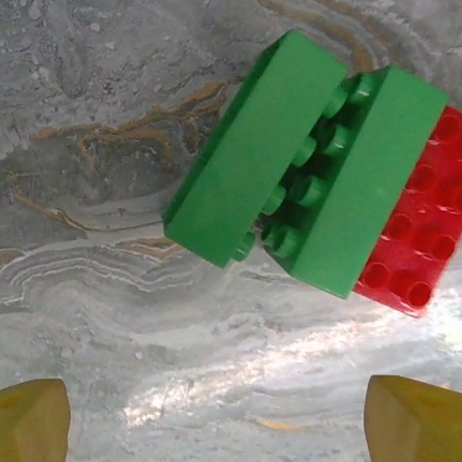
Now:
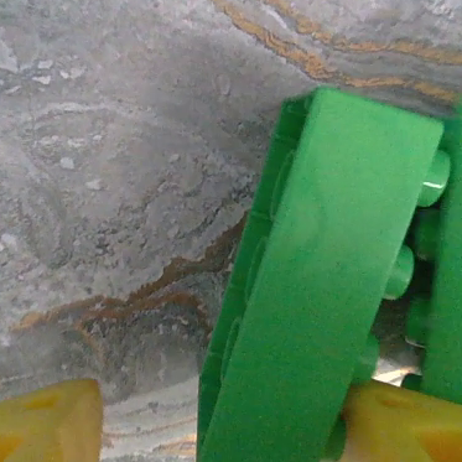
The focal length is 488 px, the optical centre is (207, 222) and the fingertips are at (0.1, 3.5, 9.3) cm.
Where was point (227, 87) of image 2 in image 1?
out of view
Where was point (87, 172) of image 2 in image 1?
[107, 36]
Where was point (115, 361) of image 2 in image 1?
[101, 173]
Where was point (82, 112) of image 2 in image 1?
out of view
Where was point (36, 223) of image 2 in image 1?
[65, 64]
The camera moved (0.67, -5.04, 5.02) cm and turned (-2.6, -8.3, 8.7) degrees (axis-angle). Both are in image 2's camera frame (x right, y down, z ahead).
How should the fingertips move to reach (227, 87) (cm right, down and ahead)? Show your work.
Match in image 1: out of view, so can't triangulate
Depth by eye: about 9.7 cm
Right of the camera = (x - centre x) * depth / focal length = (227 - 207) * 9.7 / 488 = 0.4 cm
Down from the camera = (y - centre y) * depth / focal length = (87 - 222) * 9.7 / 488 = -2.7 cm
Offset = (right, down, depth) - fingertips = (0.4, -2.7, 9.7) - (0.1, 3.5, 9.3) = (0.3, -6.2, 0.4) cm
Between the fingers? no
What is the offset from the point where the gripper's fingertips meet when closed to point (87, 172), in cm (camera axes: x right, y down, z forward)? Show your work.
Match in image 1: (107, 36)
Lens distortion: small
With the camera's turn undone = (107, 36) rotated by (2.6, 8.3, -8.7) degrees = (149, 27)
Parallax in y = 27 - 172 = -145 px
Pixels from centre = 27 - 222 = -195 px
Depth = (focal length * move down - pixels from centre * move ahead) / parallax = (488 * (-5.04) - (-195) * 5.02) / (-145) = (-2459.52 - (-978.9)) / (-145) = -1480.62 / (-145) = 10.2 cm
Right of the camera = (x - centre x) * depth / focal length = (87 - 207) * 10.2 / 488 = -2.5 cm
Down from the camera = (y - centre y) * depth / focal length = (172 - 222) * 10.2 / 488 = -1.0 cm
Offset = (right, down, depth) - fingertips = (-2.5, -1.0, 10.2) - (0.1, 3.5, 9.3) = (-2.6, -4.5, 0.9) cm
Between the fingers? no
